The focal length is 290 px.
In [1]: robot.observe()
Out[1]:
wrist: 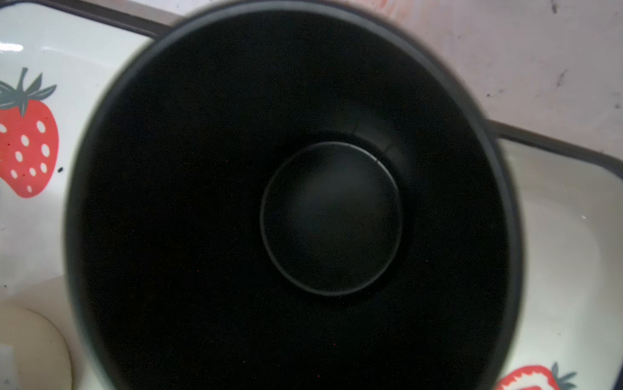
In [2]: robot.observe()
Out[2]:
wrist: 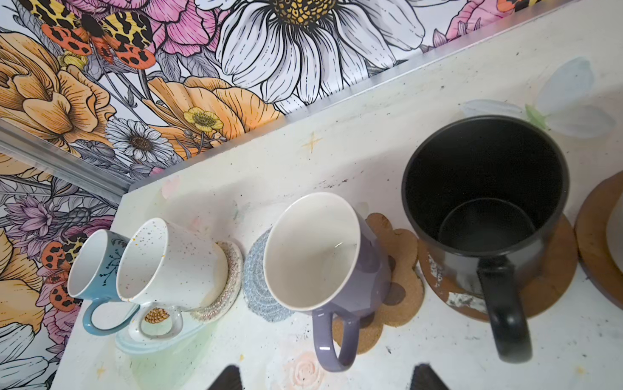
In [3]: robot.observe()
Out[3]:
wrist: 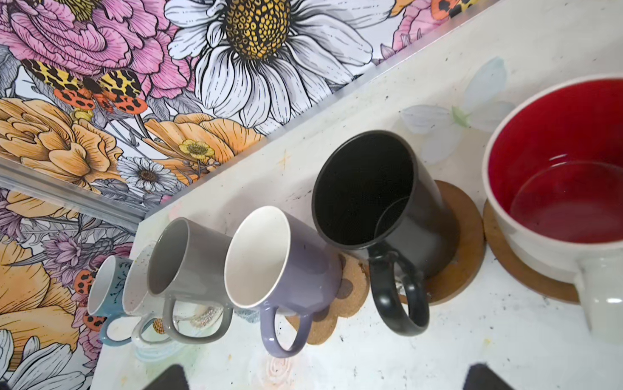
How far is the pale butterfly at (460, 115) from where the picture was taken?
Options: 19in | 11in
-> 11in
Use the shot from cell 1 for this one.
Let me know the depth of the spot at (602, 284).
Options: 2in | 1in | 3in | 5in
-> 5in
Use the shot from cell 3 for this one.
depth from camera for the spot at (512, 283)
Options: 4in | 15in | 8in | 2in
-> 8in
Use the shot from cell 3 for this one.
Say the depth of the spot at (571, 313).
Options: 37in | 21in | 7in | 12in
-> 7in
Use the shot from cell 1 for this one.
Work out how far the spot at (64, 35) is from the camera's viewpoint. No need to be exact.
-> 6in
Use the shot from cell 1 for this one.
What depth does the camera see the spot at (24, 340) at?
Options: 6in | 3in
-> 6in
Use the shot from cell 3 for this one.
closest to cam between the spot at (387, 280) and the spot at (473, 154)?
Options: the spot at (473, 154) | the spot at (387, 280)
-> the spot at (387, 280)
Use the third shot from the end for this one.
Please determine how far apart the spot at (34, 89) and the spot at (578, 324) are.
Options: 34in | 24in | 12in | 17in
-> 12in
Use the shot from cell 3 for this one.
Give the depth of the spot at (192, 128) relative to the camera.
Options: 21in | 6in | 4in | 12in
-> 21in
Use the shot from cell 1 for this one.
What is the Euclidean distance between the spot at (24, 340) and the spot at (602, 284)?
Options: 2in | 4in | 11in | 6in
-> 11in
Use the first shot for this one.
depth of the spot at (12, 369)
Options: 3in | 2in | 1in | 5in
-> 5in
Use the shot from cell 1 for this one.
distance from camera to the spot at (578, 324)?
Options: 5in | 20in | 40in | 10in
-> 5in
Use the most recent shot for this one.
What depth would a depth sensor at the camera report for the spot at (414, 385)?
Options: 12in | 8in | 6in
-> 8in
